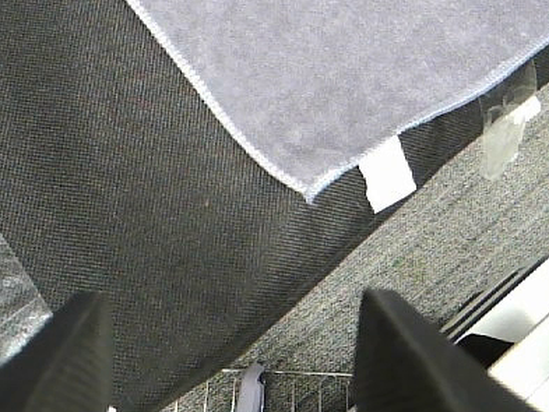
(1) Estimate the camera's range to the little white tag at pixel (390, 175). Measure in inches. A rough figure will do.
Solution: Looks like 14 inches.
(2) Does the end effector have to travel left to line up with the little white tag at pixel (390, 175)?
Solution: nope
